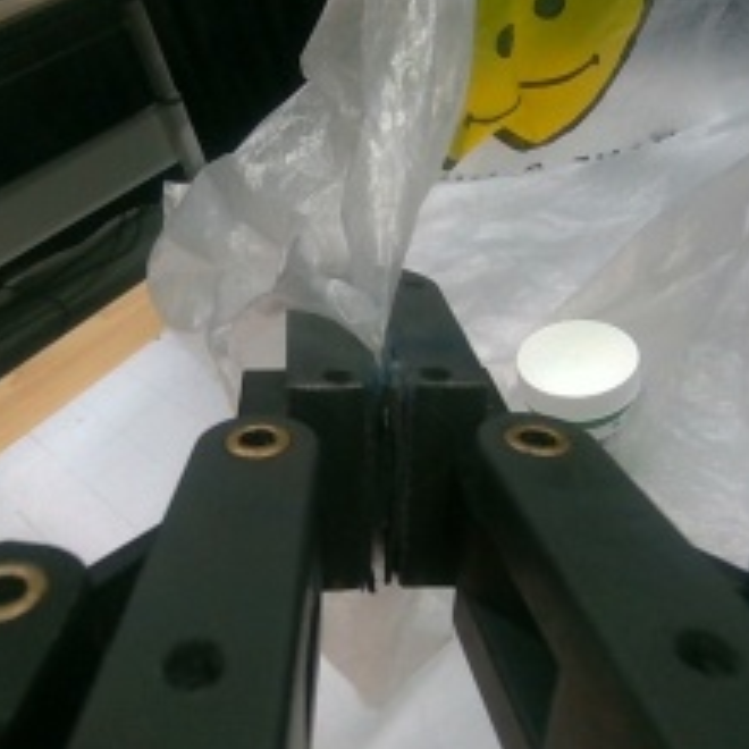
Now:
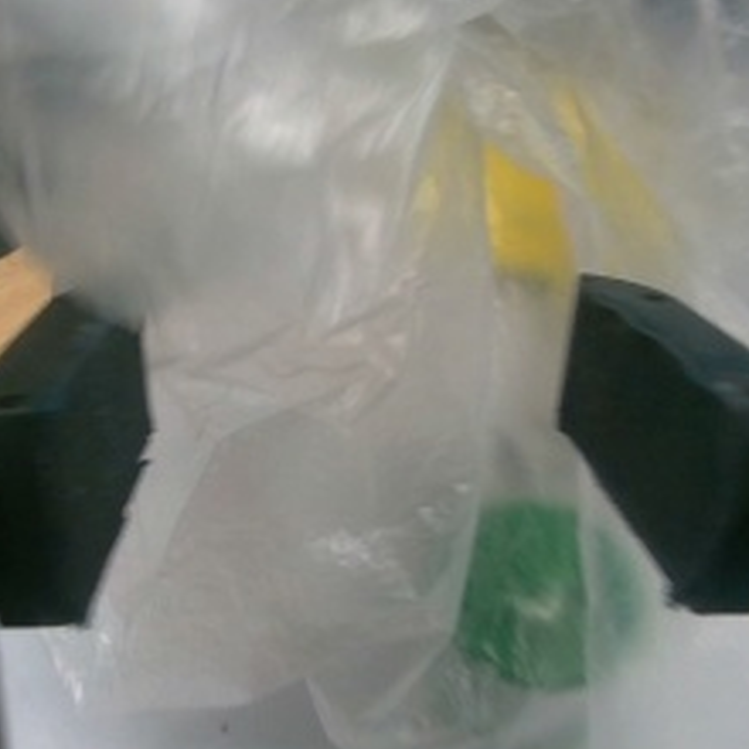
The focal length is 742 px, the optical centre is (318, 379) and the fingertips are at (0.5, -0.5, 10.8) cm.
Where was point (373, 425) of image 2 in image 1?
[389, 244]
